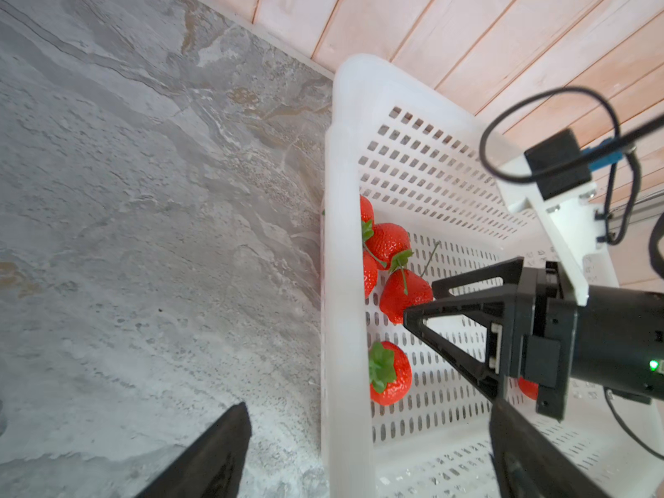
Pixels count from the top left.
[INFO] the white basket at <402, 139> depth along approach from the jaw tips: 159 mm
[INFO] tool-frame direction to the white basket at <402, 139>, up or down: up
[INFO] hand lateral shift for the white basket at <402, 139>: right by 25 mm
